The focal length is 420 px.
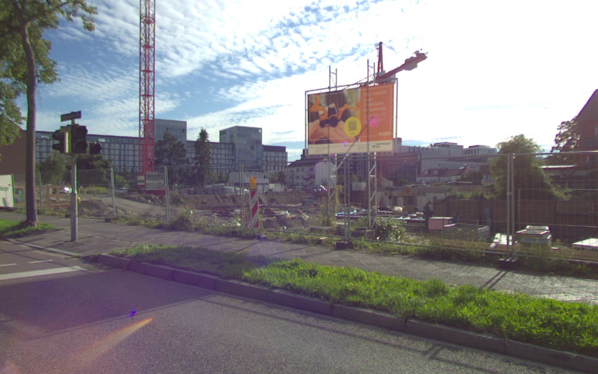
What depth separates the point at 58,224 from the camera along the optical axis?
15151 millimetres

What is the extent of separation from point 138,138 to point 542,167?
6576 centimetres

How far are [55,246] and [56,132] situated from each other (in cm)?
303

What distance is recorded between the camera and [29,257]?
30.8 feet

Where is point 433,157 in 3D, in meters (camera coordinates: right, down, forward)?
(2.71, -0.59, 8.66)

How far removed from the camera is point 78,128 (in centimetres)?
1111

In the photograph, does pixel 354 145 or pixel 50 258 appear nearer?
pixel 50 258

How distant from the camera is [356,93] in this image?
1271 centimetres

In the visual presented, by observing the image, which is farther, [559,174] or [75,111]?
[559,174]

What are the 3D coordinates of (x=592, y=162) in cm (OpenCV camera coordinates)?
(3335, -273, 4956)

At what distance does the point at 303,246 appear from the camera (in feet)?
32.6

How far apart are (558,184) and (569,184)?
39.9 inches

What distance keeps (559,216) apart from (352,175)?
3482 cm

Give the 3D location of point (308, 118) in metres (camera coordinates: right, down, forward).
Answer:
(0.29, -2.12, 13.60)

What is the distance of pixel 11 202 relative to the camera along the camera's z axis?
22440mm

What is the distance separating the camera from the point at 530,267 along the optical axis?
758cm

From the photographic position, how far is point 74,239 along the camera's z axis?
11306 millimetres

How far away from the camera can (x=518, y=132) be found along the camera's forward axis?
40.0 metres

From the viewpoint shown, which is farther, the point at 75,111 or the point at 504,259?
the point at 75,111

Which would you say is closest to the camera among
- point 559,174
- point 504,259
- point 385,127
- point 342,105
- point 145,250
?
point 504,259

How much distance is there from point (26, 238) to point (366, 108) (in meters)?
10.7

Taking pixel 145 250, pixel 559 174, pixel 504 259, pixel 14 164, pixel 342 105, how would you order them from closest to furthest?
pixel 504 259
pixel 145 250
pixel 342 105
pixel 559 174
pixel 14 164

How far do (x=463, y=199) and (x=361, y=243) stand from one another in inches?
1428
